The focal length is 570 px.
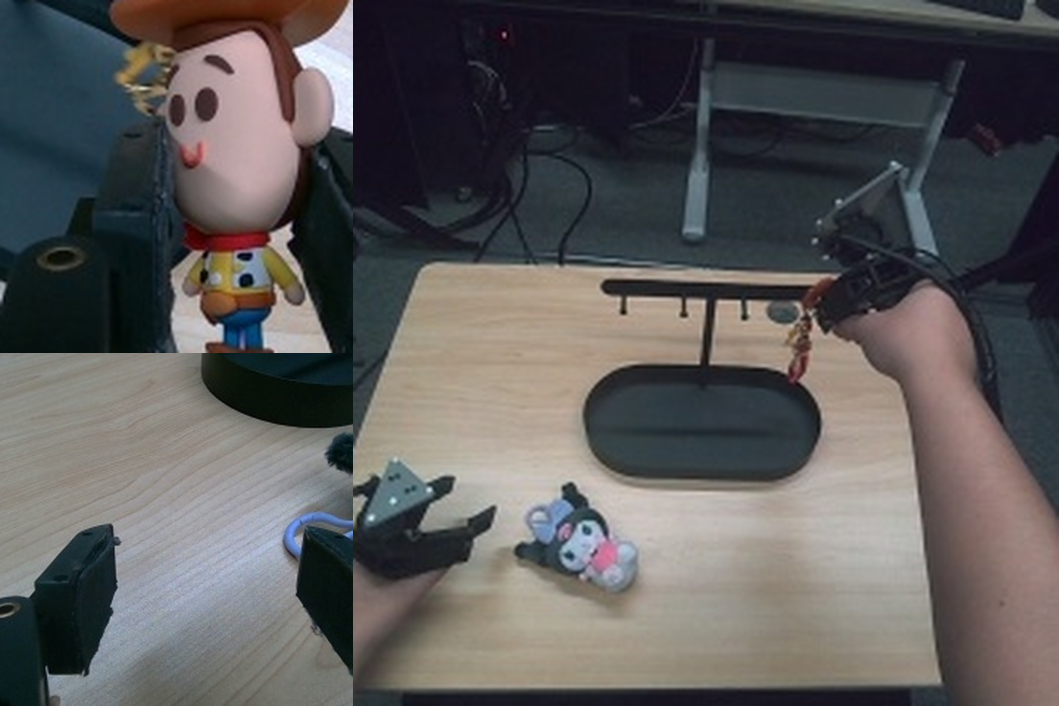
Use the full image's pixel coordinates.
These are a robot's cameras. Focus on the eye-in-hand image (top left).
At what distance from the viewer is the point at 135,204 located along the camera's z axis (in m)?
0.076

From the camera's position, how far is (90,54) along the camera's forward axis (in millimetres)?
321

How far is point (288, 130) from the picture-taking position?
0.305 feet

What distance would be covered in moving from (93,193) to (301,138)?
0.768 feet

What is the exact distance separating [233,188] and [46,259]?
0.109 feet

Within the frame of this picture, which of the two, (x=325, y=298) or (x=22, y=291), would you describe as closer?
(x=22, y=291)

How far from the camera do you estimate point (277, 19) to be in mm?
96

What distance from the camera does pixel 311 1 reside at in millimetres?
91

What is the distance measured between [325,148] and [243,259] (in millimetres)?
23

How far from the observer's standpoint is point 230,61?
0.305 feet

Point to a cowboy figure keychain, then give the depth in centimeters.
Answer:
(238, 151), 9.2 centimeters

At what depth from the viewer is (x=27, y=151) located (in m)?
0.316

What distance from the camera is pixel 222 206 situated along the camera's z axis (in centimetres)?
9.3

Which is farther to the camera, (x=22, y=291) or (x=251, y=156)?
(x=251, y=156)

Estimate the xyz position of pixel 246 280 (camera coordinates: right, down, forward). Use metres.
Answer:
(0.011, 0.017, 0.094)

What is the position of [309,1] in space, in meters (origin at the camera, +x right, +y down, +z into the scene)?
(0.022, -0.028, 0.091)
